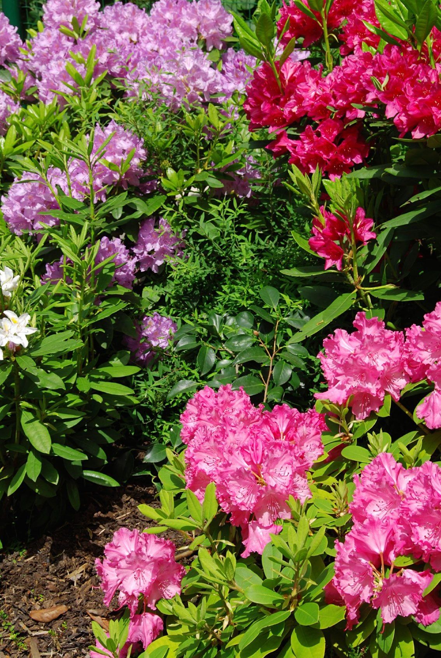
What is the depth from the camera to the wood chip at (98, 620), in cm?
210.0
